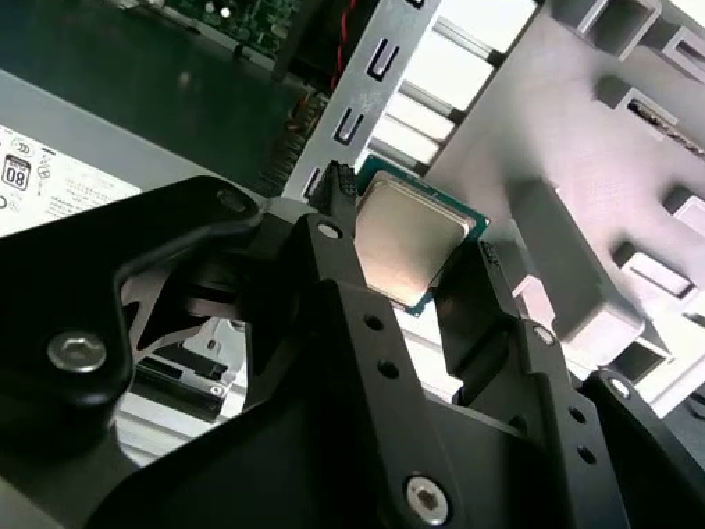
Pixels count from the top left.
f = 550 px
Question: Say whether the spot at (35,345) is located less than 87 millimetres from the camera that shot this.
Answer: Yes.

Question: Is the spot at (423,255) nearer the camera than the spot at (139,220), or is it the reverse?
Answer: Of the spot at (423,255) and the spot at (139,220), nearest the camera position is the spot at (139,220).

Question: From this vantage point, how far off is the spot at (579,256)?
Answer: The distance from the camera to the spot at (579,256) is 267 millimetres.

Question: Say which is more distant from the camera: the spot at (327,249) or the spot at (224,32).
Answer: From the camera's viewpoint, the farther of the spot at (327,249) and the spot at (224,32) is the spot at (224,32).

Question: Length of the straight line joining the spot at (35,345) and the spot at (579,256)?
Answer: In the real scene, the spot at (35,345) and the spot at (579,256) are separated by 252 millimetres, point to point.

Question: Find the depth of the spot at (327,256).
Answer: The camera is separated from the spot at (327,256) by 104 millimetres.

